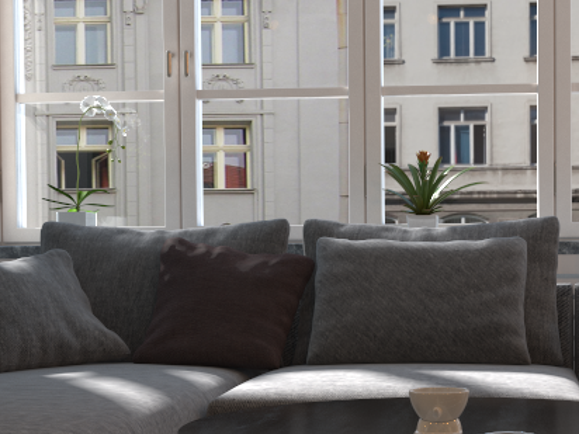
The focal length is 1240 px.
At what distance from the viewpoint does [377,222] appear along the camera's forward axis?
14.9ft

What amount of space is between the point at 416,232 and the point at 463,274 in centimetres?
32

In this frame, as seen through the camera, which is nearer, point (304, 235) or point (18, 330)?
point (18, 330)

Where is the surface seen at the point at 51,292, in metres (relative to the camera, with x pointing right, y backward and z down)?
(-0.71, -3.80, 0.23)

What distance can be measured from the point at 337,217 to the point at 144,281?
5684cm

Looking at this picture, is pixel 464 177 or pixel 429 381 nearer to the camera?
pixel 429 381

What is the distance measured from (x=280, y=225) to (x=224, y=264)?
0.27m

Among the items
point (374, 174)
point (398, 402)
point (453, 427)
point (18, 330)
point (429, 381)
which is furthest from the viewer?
point (374, 174)

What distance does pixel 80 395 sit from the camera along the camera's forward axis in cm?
287

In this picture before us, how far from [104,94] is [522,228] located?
1.74m

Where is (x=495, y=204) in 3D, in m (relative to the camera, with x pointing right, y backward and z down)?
(9.84, -58.96, -0.61)

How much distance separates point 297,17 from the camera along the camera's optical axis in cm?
6159

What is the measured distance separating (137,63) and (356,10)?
60.2 meters

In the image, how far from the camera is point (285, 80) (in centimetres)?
6177

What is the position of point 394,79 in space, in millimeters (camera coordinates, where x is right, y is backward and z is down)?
(5140, -61044, -6695)

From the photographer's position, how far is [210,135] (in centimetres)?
6288

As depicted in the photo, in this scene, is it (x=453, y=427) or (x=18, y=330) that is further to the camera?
(x=18, y=330)

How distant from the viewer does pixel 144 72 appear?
209 feet

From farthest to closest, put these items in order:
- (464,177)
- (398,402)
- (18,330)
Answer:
(464,177), (18,330), (398,402)

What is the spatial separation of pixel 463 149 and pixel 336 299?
186ft

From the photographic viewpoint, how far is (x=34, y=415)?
8.25 ft

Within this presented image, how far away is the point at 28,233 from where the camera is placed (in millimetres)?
4781

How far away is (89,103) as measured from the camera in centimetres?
458
